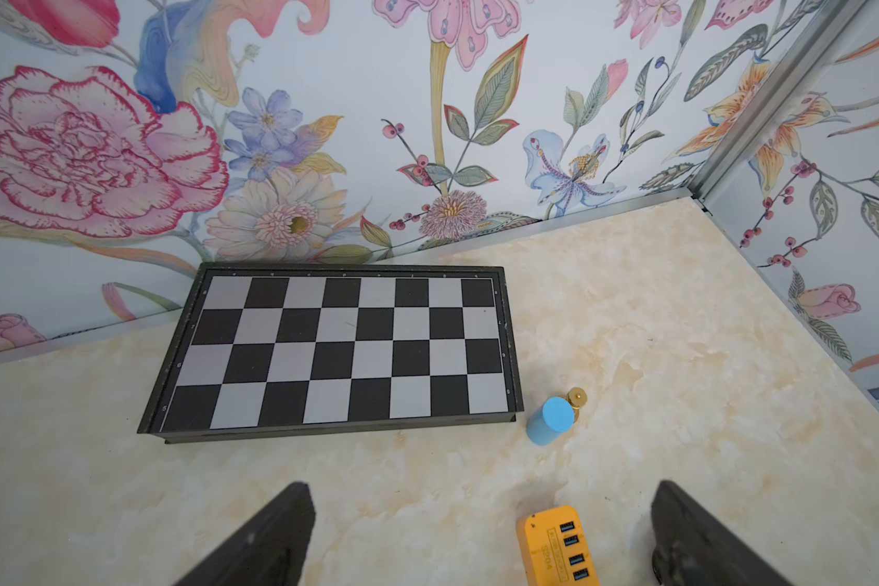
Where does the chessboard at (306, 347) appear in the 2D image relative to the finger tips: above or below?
above

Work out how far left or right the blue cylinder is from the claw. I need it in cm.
right: 6.1 cm

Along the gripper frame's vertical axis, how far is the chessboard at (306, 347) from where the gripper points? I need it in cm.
down: 9.5 cm

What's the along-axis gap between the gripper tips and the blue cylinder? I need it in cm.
17.0 cm

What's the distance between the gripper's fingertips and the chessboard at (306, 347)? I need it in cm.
28.7 cm

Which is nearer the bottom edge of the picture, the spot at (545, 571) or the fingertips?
the spot at (545, 571)

